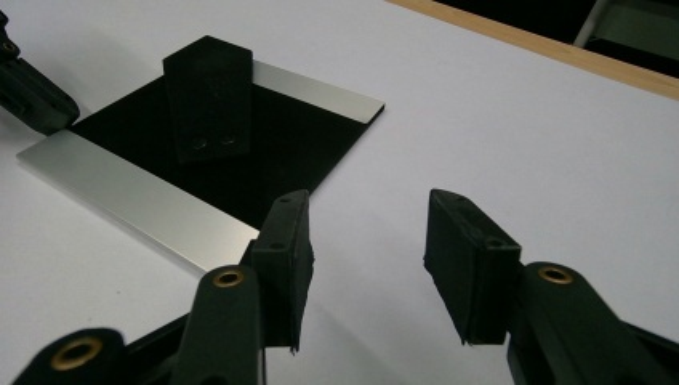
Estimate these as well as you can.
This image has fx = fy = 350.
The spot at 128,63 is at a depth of 0.27 meters.
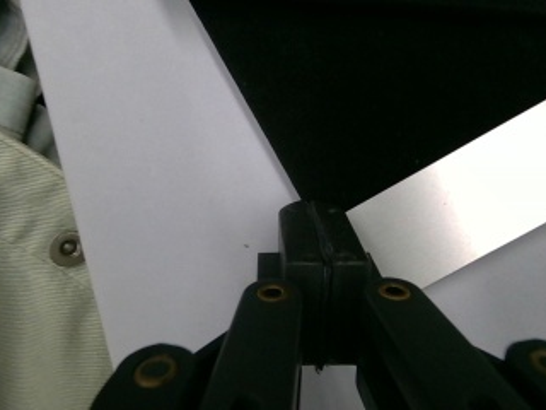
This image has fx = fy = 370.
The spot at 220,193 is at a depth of 0.11 meters.
